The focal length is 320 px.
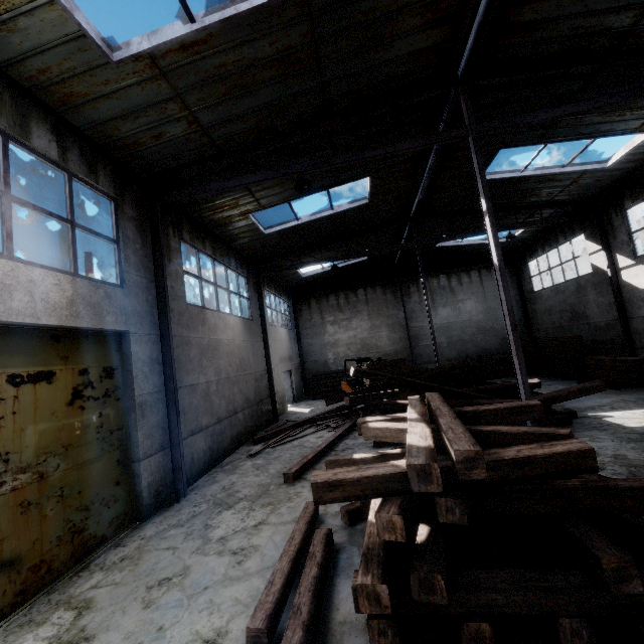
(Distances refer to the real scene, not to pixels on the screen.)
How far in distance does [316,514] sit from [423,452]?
360cm

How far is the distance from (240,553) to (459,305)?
21243 mm

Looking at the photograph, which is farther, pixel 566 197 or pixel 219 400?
pixel 566 197

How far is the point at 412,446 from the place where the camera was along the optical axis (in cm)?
303

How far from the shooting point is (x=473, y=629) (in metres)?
2.65

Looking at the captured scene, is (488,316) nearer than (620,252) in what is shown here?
No

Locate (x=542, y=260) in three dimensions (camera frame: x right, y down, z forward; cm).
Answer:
(2639, -739, 3847)

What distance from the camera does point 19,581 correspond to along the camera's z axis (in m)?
4.39

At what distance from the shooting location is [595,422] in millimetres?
8609

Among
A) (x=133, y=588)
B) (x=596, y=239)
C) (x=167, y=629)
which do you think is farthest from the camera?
(x=596, y=239)

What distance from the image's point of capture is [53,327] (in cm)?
545

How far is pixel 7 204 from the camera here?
485cm

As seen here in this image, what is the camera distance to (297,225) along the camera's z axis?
13312 millimetres

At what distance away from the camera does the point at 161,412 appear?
7.50 m

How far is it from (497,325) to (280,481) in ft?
64.9

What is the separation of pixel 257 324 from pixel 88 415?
9.67 m

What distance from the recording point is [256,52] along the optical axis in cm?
577

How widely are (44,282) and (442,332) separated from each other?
21.7 metres

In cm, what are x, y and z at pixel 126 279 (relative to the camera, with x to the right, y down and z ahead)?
(-427, -93, 703)

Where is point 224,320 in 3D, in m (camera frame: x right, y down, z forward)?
(-3.55, -0.06, 11.77)

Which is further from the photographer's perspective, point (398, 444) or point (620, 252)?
point (620, 252)

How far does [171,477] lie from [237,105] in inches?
330

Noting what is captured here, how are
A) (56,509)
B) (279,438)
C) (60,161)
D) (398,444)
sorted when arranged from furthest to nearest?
(279,438) > (398,444) > (60,161) > (56,509)
